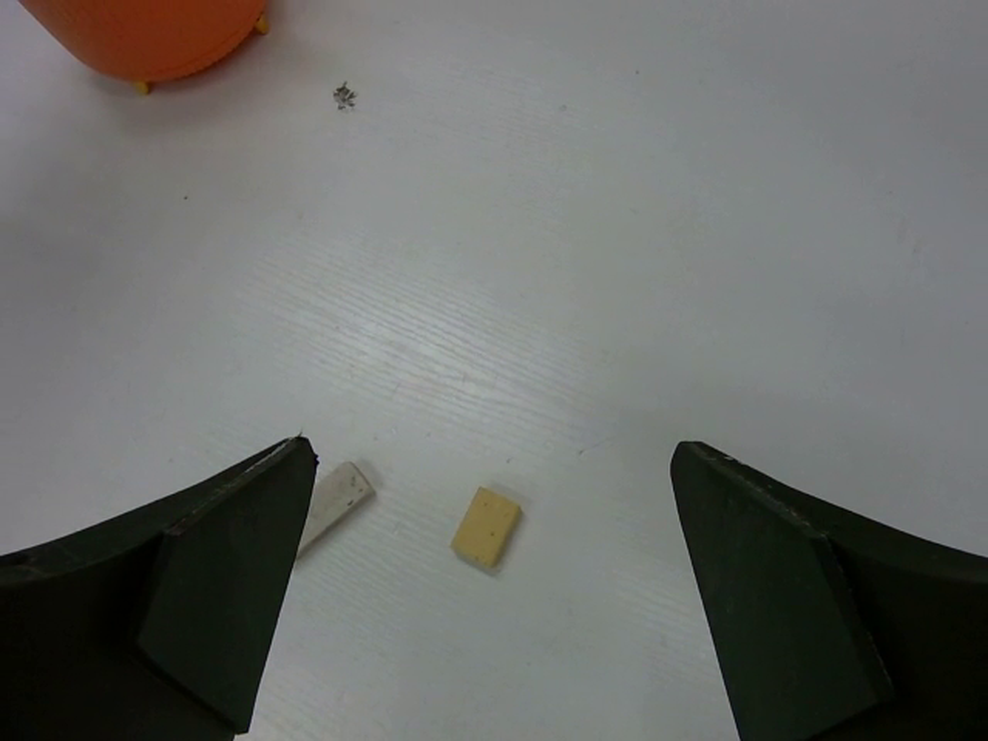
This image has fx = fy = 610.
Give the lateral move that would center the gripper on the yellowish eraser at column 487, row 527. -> 0.1 centimetres left
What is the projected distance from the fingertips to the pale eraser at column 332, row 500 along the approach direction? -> 6.1 centimetres
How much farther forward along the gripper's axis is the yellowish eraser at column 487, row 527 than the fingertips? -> 4.8 centimetres
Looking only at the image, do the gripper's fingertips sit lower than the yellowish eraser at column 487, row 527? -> no
